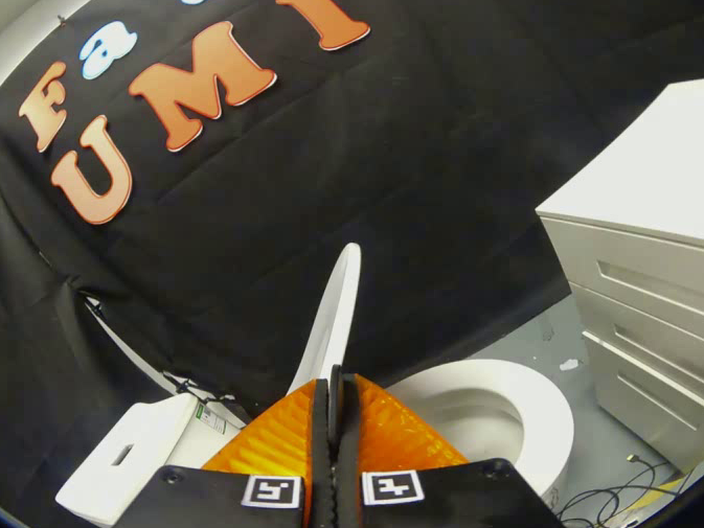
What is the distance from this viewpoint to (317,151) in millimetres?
823

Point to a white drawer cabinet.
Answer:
[686,325]

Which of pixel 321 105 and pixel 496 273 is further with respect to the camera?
pixel 496 273

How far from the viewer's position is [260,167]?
828 millimetres

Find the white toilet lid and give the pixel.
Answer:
(334, 316)

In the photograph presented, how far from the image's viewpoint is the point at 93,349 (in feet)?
2.823

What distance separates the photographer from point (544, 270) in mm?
982

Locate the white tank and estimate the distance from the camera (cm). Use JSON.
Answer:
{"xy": [127, 461], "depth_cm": 29.4}

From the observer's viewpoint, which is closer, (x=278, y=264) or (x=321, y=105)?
(x=321, y=105)

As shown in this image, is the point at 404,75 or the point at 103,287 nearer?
the point at 404,75

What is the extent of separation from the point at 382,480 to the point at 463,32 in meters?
1.073

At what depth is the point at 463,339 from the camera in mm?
1060

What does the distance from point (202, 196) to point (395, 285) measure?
61.1cm

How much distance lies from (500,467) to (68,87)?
1.348 metres

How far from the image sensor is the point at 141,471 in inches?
10.22

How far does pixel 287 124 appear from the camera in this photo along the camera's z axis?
31.21 inches

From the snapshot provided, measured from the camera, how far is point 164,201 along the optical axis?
0.848m

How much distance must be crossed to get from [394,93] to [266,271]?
0.655 m

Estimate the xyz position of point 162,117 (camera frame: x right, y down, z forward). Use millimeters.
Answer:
(-518, -455, 754)

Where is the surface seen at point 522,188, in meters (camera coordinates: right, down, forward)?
(0.494, -0.241, 0.880)
